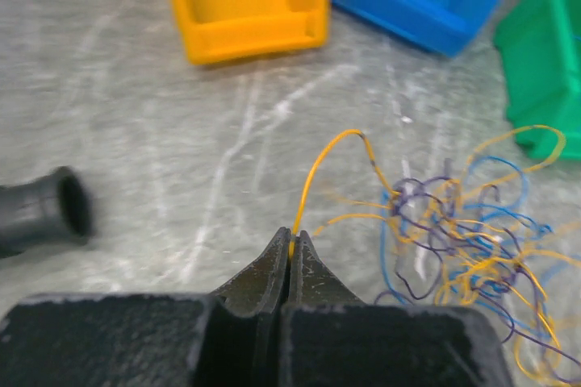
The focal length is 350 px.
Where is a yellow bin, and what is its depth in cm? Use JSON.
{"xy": [231, 28], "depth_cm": 26.9}
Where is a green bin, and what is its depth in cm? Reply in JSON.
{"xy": [553, 32], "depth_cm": 31.3}
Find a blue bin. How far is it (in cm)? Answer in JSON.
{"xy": [440, 24], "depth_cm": 31.1}
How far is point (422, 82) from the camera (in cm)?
35.4
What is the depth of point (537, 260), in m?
0.33
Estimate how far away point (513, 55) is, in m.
0.37
